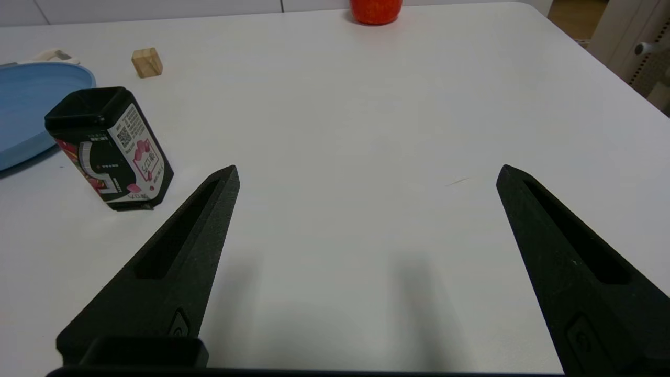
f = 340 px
the black-topped red box span across: 2.2 inches
